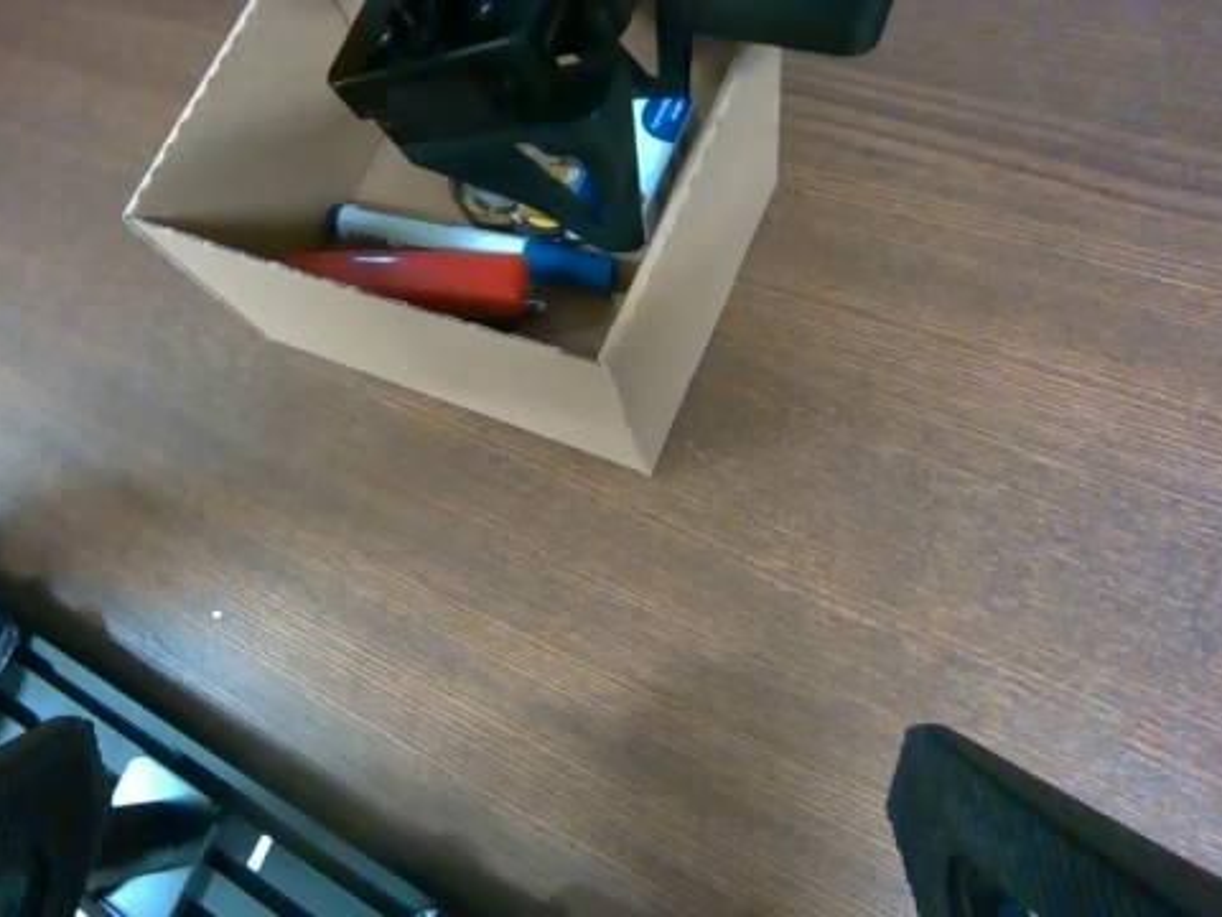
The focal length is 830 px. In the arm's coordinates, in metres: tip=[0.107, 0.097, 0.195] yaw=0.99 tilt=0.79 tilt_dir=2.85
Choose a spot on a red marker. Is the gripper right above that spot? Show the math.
Red marker: at (472, 284)
Where the gripper would land: (670, 740)
Error right in the image ≈ -0.064 m
Error up in the image ≈ 0.169 m
Image right, in the arm's axes = (cos(yaw), sin(yaw)) = (cos(0.99), sin(0.99)) = (0.549, 0.836)
Image up, in the arm's axes = (-sin(yaw), cos(yaw)) = (-0.836, 0.549)
Move = error right × image right + error up × image up = -0.064 × (0.549, 0.836) + 0.169 × (-0.836, 0.549) = (-0.176, 0.039) m
Target = tip + move = (0.107, 0.097) + (-0.176, 0.039) = (-0.069, 0.136) m
Distance to move = √((-0.176)² + 0.039²) = 0.180 m
Lined up (within 0.02 m)? 0.180 ≥ 0.02, so no
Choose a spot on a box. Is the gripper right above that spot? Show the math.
Box: at (268, 156)
Where the gripper would land: (670, 740)
Error right in the image ≈ -0.144 m
Error up in the image ≈ 0.225 m
Image right, in the arm's axes = (cos(yaw), sin(yaw)) = (cos(0.99), sin(0.99)) = (0.549, 0.836)
Image up, in the arm's axes = (-sin(yaw), cos(yaw)) = (-0.836, 0.549)
Move = error right × image right + error up × image up = -0.144 × (0.549, 0.836) + 0.225 × (-0.836, 0.549) = (-0.267, 0.003) m
Target = tip + move = (0.107, 0.097) + (-0.267, 0.003) = (-0.160, 0.100) m
Distance to move = √((-0.267)² + 0.003²) = 0.267 m
Lined up (within 0.02 m)? 0.267 ≥ 0.02, so no
